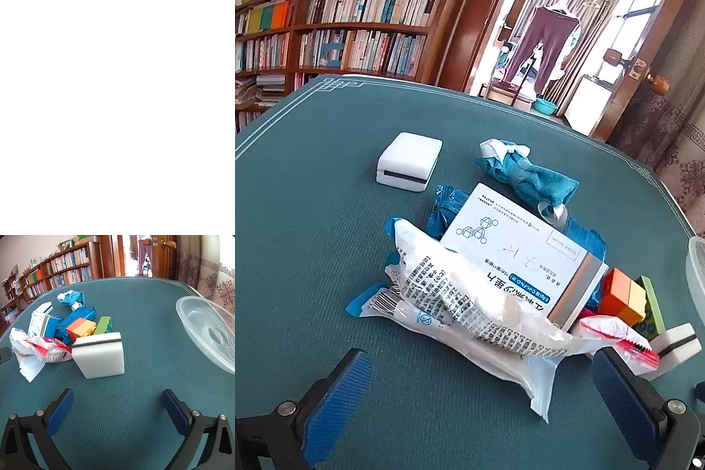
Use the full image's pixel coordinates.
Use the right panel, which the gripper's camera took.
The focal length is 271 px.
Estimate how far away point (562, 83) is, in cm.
324.2
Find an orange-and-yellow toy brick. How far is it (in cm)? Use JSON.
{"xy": [625, 295], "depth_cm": 19.1}
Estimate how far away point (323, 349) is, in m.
0.128
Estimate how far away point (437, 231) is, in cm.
19.3
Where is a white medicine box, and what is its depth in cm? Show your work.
Pixel: (517, 248)
Edges: (457, 214), (588, 297)
Apparent size = √((588 - 457)² + (297 - 214)²) = 155 px
Actual size ≈ 10.0 cm
Depth = focal length · actual size / apparent size = 271 · 10.0 / 155 = 17.5 cm
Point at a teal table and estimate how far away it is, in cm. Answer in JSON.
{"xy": [263, 270], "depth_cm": 13.7}
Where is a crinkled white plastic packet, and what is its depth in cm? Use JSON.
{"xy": [482, 314], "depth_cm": 12.5}
